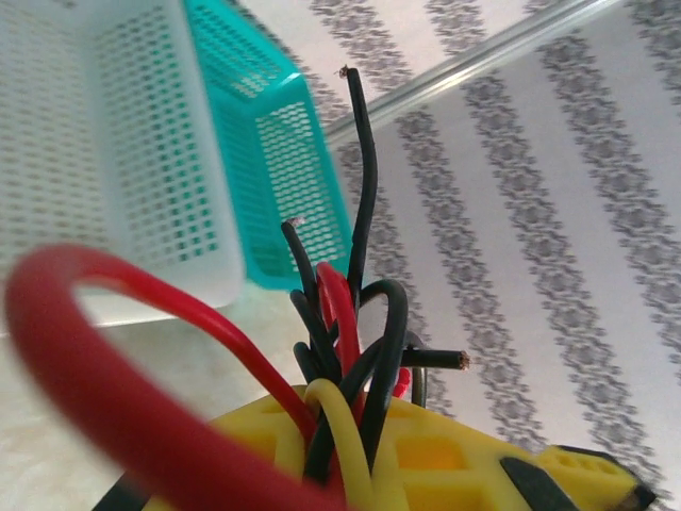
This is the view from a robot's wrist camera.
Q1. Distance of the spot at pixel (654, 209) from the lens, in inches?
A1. Estimated at 24.5 inches.

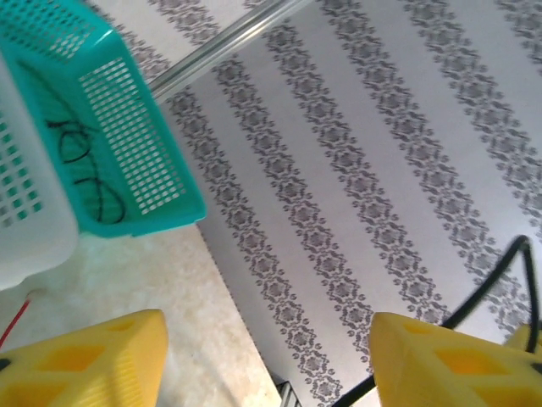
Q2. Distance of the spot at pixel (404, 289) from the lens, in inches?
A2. Estimated at 26.5 inches.

